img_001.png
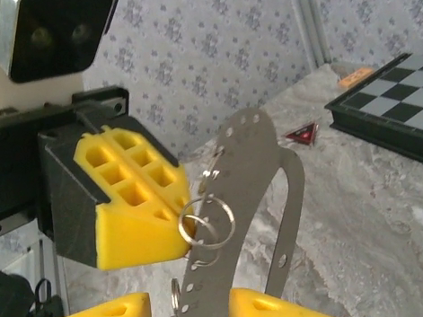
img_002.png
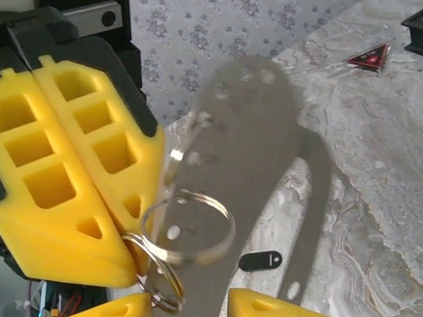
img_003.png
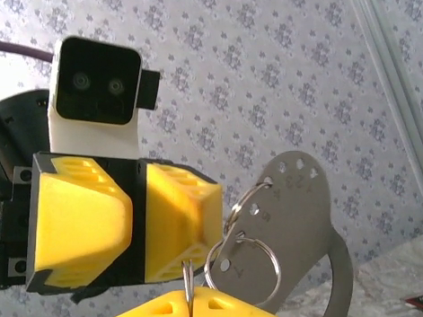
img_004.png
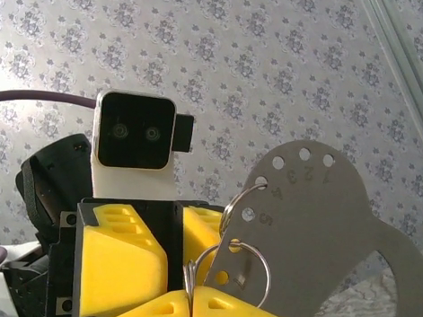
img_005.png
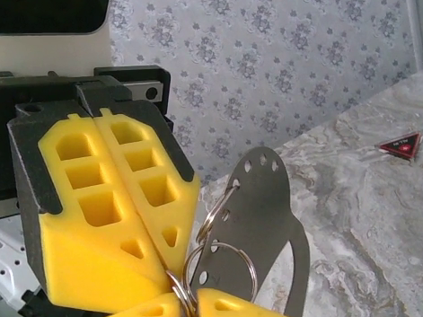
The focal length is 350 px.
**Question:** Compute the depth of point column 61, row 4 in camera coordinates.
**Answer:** about 11.4 centimetres

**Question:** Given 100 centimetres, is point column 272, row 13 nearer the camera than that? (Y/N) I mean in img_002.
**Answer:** Y

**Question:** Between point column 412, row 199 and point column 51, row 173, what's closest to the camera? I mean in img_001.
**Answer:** point column 51, row 173

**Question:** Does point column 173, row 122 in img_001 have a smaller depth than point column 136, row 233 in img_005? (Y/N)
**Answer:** N

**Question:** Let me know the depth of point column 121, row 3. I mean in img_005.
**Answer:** about 60.1 centimetres

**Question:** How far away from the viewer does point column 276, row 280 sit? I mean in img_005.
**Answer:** about 45.5 centimetres

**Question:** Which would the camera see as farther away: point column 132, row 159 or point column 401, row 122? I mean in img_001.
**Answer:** point column 401, row 122

